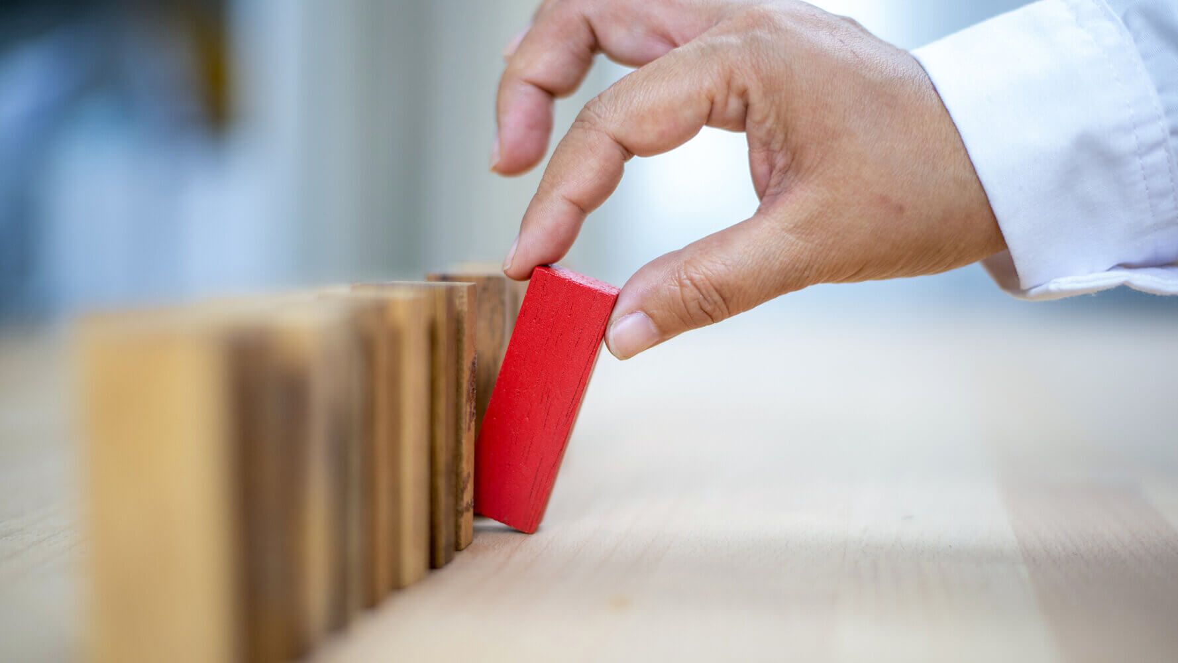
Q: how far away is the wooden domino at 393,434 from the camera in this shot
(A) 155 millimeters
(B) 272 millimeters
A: (B)
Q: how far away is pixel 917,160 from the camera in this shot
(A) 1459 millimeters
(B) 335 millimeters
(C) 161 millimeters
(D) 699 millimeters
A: (B)
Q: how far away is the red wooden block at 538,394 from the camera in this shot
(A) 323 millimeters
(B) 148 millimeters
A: (A)
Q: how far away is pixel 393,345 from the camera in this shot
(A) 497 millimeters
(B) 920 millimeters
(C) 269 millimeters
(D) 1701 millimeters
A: (C)
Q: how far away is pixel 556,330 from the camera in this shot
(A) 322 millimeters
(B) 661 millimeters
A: (A)
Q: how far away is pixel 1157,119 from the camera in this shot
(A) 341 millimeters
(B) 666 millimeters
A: (A)
